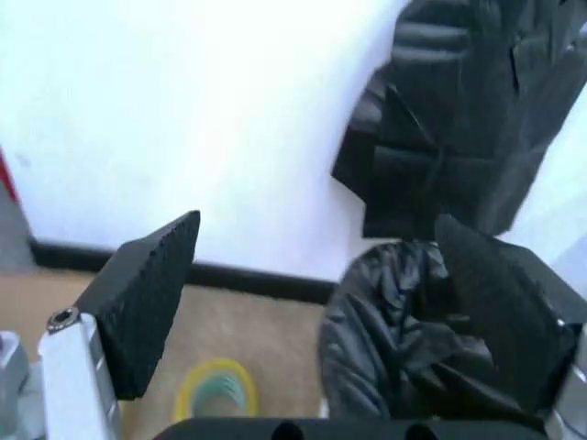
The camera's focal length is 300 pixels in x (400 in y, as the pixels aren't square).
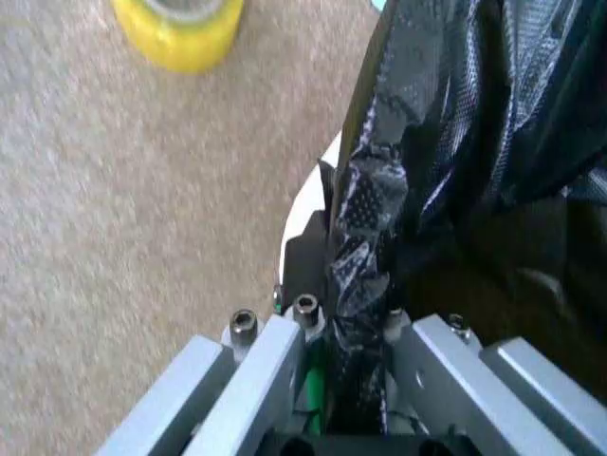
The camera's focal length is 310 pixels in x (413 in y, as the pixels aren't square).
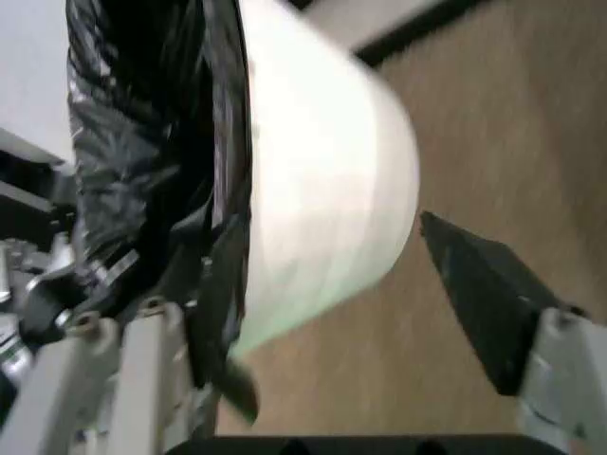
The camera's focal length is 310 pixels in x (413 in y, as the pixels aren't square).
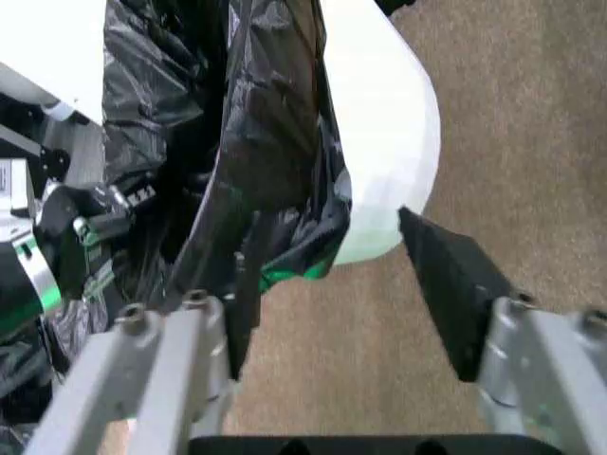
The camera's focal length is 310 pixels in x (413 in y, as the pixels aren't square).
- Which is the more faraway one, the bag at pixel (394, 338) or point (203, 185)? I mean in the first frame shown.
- point (203, 185)
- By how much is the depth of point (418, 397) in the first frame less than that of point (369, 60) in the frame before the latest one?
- 273 mm
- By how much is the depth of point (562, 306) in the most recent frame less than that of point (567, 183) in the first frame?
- 120 mm
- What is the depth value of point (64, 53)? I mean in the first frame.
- about 379 mm
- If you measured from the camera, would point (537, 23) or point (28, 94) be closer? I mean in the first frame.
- point (537, 23)
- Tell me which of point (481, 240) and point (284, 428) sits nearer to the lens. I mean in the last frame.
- point (481, 240)
